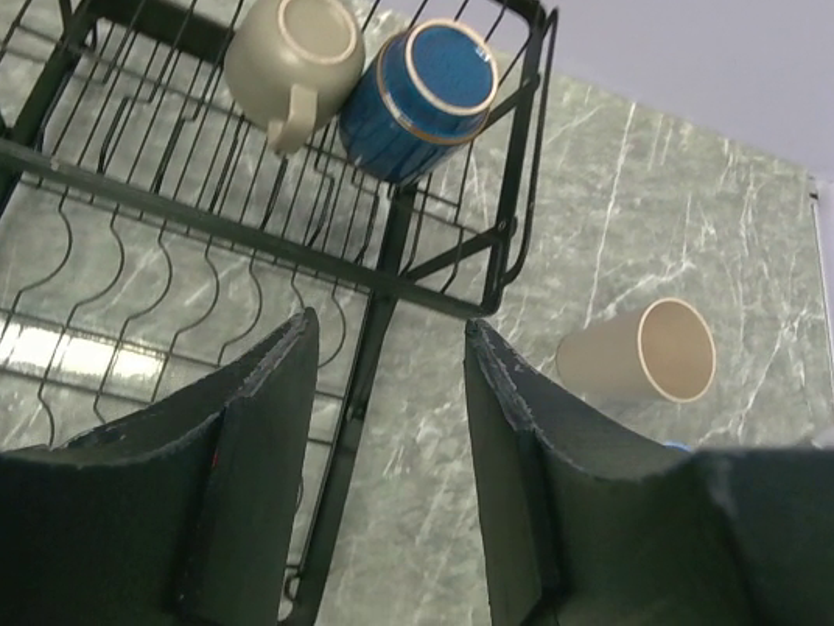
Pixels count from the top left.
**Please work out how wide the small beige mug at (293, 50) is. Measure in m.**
Around 0.060 m, I'd say.

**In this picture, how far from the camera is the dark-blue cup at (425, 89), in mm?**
280 mm.

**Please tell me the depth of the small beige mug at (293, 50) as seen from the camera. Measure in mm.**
Estimated at 282 mm.

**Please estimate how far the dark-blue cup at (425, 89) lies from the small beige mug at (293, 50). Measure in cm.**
About 6.4 cm.

